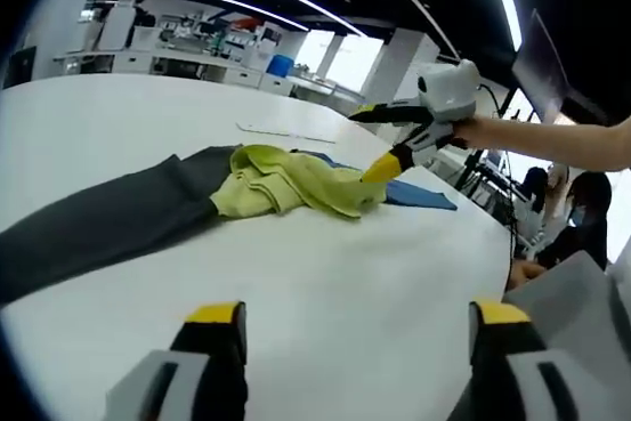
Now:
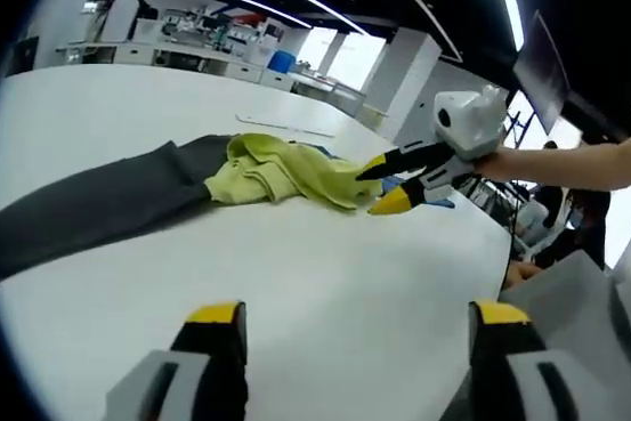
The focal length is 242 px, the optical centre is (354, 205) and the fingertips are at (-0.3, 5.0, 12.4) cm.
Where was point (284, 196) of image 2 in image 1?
[289, 207]
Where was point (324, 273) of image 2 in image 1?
[330, 283]
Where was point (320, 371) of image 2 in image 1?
[323, 377]
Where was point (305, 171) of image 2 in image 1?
[309, 181]
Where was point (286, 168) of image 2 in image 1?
[291, 179]
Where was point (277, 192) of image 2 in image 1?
[282, 203]
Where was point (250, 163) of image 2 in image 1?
[254, 175]
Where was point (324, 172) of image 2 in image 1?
[328, 182]
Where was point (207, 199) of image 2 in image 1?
[213, 213]
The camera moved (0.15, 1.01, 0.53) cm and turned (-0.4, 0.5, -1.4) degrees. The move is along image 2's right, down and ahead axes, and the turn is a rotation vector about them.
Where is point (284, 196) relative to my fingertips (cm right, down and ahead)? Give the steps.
In image 1: (289, 207)
Lens distortion: small
With the camera's turn undone = (289, 207) rotated by (0.4, -0.5, 1.4) degrees = (287, 204)
Shift in y = 204 - 196 = 8 px, too small to triangulate
Depth by eye ≈ 29.4 cm
Right of the camera ≈ -8.8 cm
Down from the camera ≈ -1.1 cm
From the fingertips = (right, down, depth) - fingertips = (-8.8, -1.1, 29.4) - (-0.3, 5.0, 12.4) = (-8.5, -6.1, 17.0) cm
Is that point where the fingertips would close? no
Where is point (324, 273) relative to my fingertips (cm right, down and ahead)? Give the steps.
In image 1: (330, 283)
Lens distortion: small
With the camera's turn undone = (330, 283) rotated by (0.4, -0.5, 1.4) degrees = (326, 281)
Shift in y = 281 - 273 = 8 px, too small to triangulate
Depth by eye ≈ 22.1 cm
Right of the camera ≈ -2.9 cm
Down from the camera ≈ 6.4 cm
From the fingertips = (right, down, depth) - fingertips = (-2.9, 6.4, 22.1) - (-0.3, 5.0, 12.4) = (-2.6, 1.4, 9.7) cm
Is that point where the fingertips would close? no
